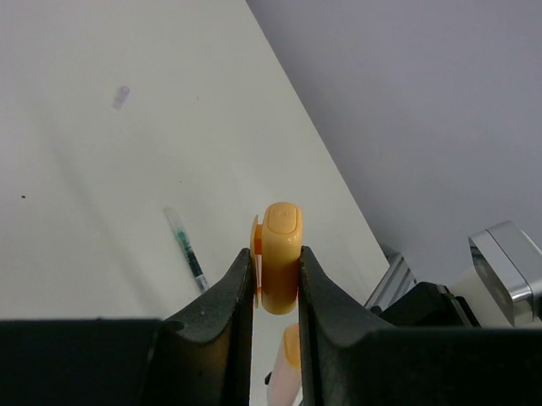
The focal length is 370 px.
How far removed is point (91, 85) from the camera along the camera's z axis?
1.364 ft

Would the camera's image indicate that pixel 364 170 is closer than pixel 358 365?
No

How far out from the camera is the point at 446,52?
25.92 inches

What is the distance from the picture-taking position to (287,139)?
2.187 ft

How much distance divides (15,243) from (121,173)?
4.93 inches

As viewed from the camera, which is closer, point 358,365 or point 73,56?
point 358,365

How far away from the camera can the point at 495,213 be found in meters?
0.69

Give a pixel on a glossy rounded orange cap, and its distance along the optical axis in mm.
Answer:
[281,229], 125 mm

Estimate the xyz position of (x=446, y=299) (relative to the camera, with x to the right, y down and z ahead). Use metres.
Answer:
(0.106, 0.058, 0.218)

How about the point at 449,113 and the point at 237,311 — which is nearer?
the point at 237,311

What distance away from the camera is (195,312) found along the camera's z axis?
0.280ft

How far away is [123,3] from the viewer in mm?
506

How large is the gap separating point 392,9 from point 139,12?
1.486 ft

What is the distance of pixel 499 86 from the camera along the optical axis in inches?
24.82

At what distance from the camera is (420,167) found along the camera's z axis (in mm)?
743

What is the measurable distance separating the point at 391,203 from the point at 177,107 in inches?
19.94

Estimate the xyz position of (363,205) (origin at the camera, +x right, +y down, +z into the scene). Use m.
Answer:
(0.210, 0.007, 0.835)

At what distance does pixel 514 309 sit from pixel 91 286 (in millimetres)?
321
